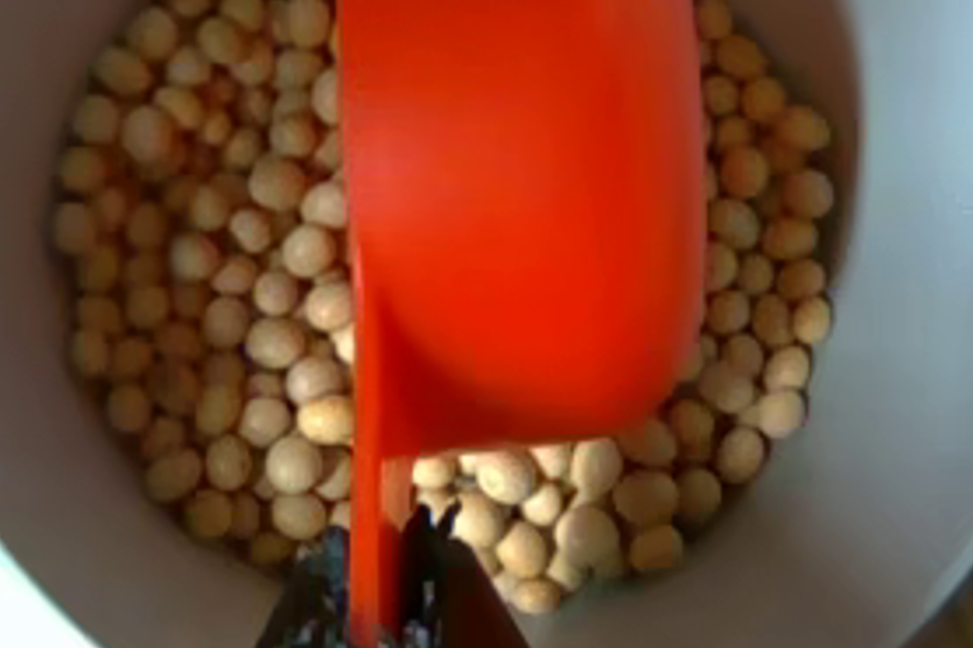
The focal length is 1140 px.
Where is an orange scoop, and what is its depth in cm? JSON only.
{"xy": [523, 145], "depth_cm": 9.3}
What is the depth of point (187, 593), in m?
0.127
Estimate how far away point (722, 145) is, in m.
0.148
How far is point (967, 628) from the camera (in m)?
0.179
